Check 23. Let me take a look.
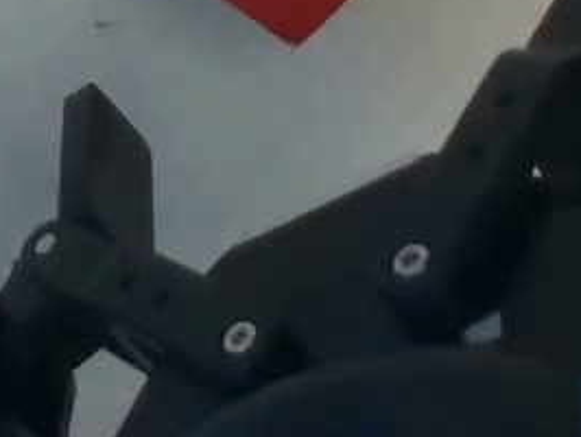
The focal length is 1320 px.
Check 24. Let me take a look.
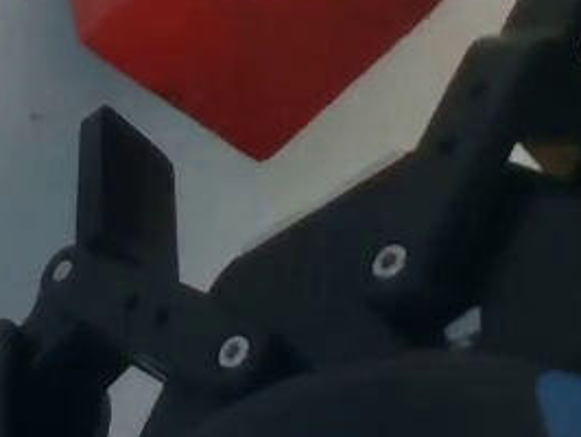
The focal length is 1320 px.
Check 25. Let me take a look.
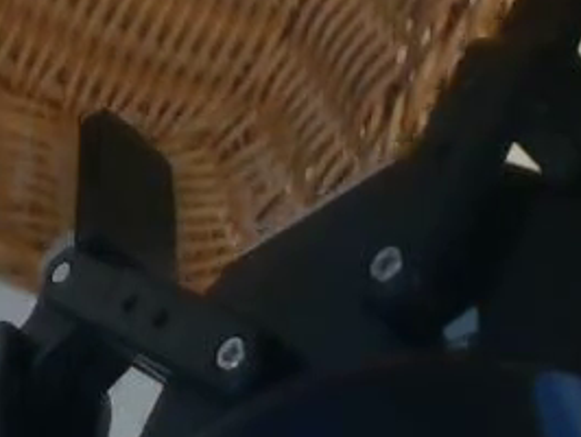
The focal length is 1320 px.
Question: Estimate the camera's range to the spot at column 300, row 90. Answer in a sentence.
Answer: The spot at column 300, row 90 sits about 37.4 centimetres away.

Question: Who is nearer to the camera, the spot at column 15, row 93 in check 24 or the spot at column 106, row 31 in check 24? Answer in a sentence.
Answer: It's the spot at column 106, row 31 in check 24.

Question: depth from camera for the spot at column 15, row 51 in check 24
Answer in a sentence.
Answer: That's 28.9 centimetres.

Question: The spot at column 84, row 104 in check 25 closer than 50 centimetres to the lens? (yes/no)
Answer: yes

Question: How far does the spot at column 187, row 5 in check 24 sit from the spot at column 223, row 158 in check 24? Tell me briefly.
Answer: 9.4 centimetres

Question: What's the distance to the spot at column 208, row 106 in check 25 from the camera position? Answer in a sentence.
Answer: That's 39.0 centimetres.

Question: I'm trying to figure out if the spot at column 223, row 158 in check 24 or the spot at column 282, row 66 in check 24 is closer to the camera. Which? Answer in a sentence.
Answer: The spot at column 282, row 66 in check 24 is closest.

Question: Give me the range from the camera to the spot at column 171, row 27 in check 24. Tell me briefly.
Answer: Roughly 23.5 centimetres.

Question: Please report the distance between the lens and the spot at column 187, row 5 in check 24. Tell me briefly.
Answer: Around 23.2 centimetres.

